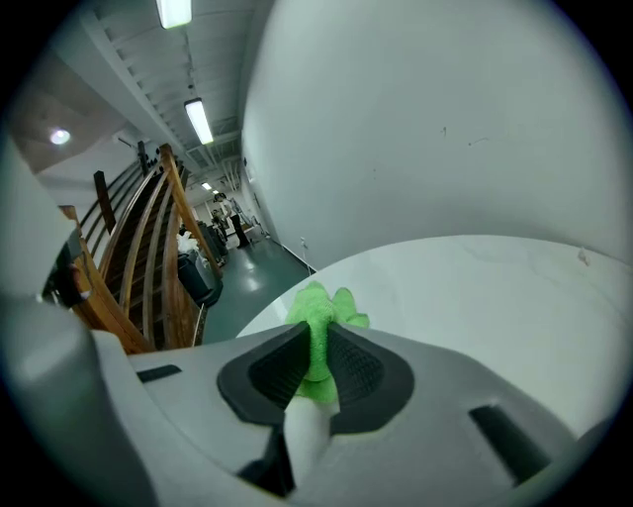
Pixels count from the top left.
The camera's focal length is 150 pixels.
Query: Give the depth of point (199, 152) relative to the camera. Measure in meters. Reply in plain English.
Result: 2.34 m from the camera.
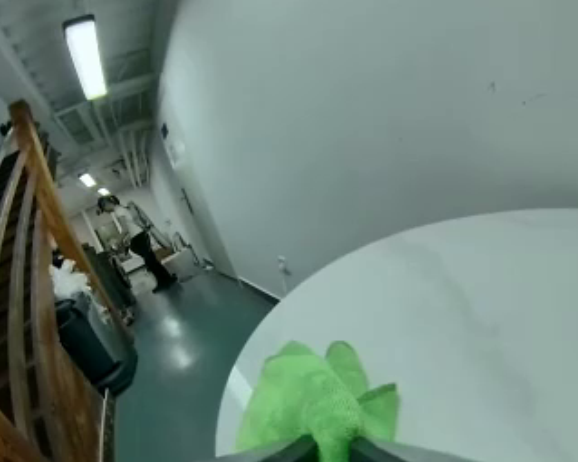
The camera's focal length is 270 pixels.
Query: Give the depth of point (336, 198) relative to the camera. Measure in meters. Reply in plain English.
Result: 0.96 m from the camera.
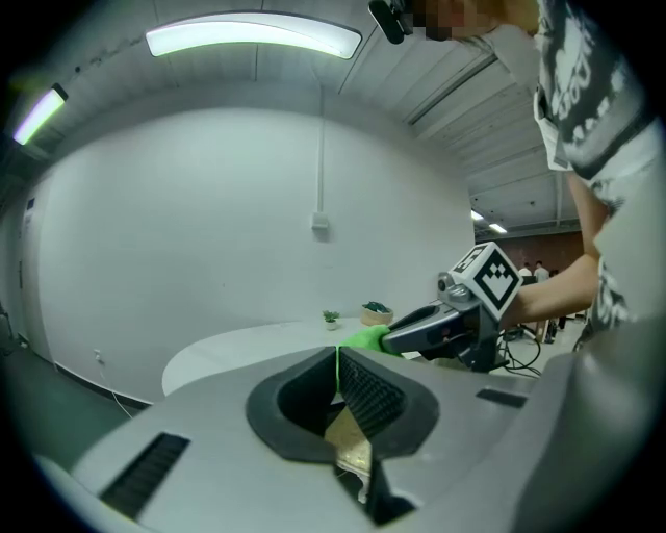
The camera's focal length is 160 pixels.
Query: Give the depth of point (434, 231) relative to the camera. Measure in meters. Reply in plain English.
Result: 1.27 m from the camera.
